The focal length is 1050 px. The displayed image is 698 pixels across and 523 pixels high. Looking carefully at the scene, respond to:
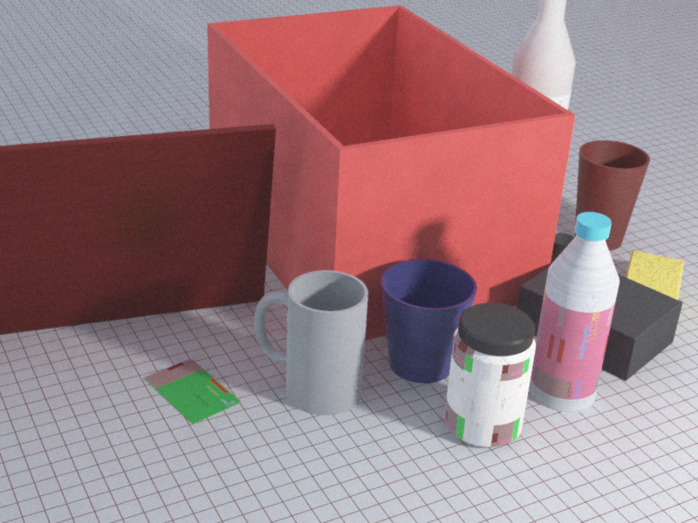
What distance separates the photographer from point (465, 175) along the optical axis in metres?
1.034

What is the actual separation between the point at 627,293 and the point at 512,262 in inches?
4.83

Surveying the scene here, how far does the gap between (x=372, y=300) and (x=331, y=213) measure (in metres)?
0.110

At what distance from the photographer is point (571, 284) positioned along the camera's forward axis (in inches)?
36.74

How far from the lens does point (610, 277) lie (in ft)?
3.069

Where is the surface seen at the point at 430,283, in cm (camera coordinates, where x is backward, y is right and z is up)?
(-105.0, 8.1, -2.2)

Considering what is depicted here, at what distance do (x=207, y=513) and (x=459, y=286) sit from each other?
337 millimetres

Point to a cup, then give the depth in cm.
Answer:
(422, 327), 97.9 cm

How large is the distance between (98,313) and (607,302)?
50.7cm

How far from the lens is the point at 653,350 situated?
42.15 inches

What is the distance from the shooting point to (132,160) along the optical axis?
967mm

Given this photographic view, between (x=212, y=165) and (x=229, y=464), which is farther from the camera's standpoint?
(x=212, y=165)

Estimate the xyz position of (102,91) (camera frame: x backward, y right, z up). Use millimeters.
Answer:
(-1631, -382, 264)

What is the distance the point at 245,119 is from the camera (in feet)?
3.885

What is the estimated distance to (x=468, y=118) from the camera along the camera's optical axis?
4.048ft

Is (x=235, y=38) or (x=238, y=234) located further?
(x=235, y=38)

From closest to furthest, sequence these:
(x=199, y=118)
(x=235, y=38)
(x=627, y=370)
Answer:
1. (x=627, y=370)
2. (x=235, y=38)
3. (x=199, y=118)

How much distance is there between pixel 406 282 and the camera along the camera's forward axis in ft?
3.428
